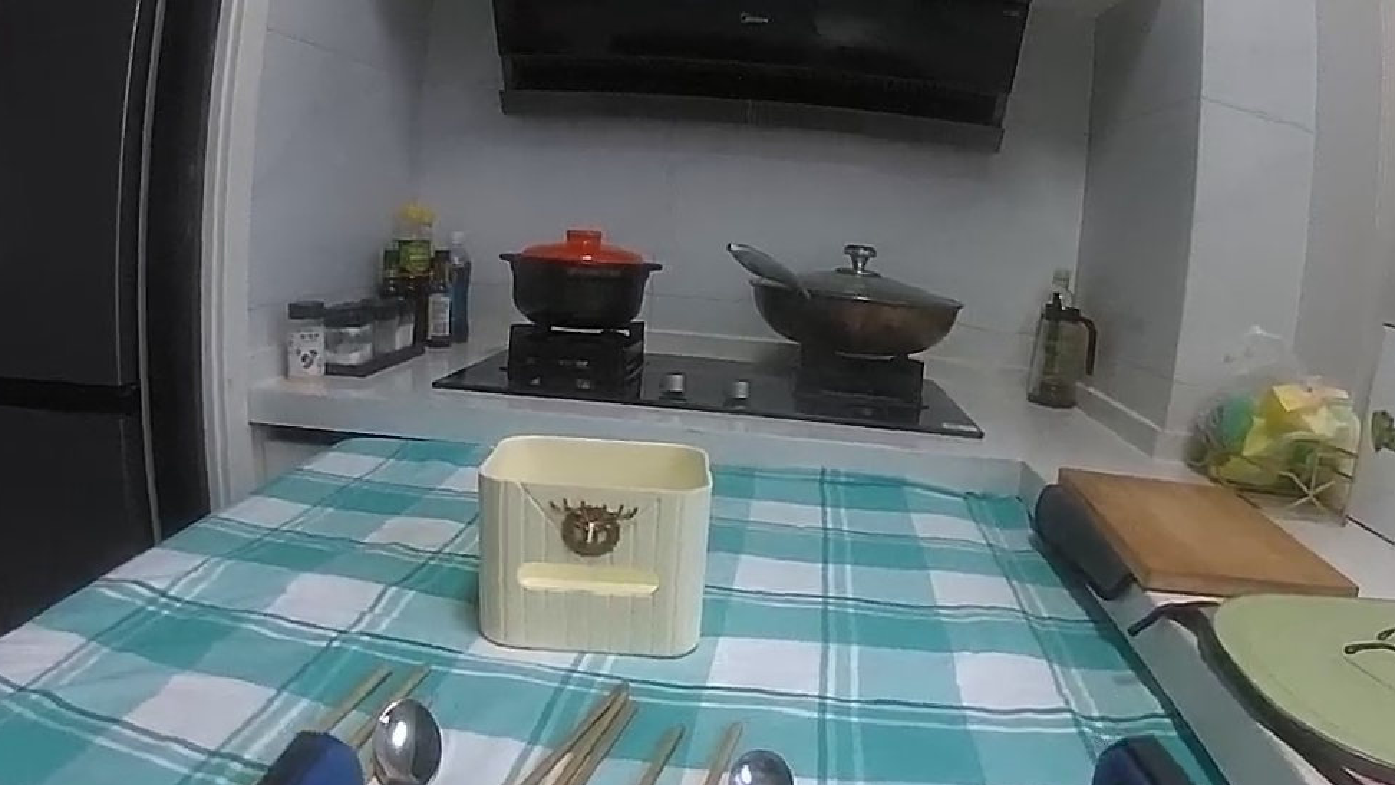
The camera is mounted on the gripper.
The wooden cutting board at (1181, 536) lies, in relation to the red-lidded pot at (583, 283), on the right side of it in the image.
depth from camera, the wooden cutting board at (1181, 536) vs the red-lidded pot at (583, 283): closer
Toward the wooden cutting board at (1181, 536), the red-lidded pot at (583, 283) must move in the image in this vertical direction: down.
